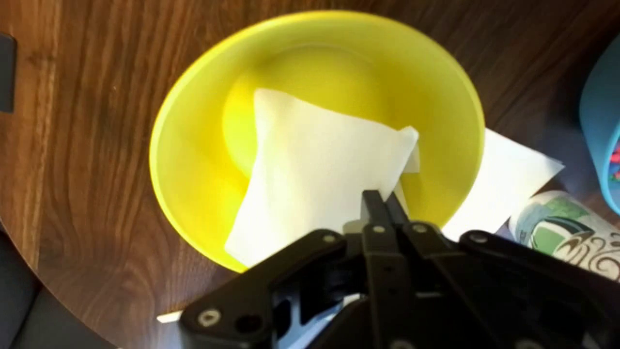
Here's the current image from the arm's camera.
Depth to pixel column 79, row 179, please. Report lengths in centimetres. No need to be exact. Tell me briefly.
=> From where the picture was taken, pixel column 79, row 179 is about 25cm away.
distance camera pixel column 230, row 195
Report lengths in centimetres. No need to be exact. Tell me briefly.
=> The camera sees pixel column 230, row 195 at a depth of 24cm.
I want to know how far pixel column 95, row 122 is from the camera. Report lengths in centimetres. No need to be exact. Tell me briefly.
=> From the lens, pixel column 95, row 122 is about 23cm away.
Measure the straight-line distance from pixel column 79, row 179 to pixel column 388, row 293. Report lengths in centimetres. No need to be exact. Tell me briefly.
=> From pixel column 79, row 179 to pixel column 388, row 293 it is 25cm.
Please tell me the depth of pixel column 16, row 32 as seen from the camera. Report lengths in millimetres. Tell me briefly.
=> Pixel column 16, row 32 is at a depth of 192mm.
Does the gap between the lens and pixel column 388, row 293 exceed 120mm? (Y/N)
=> N
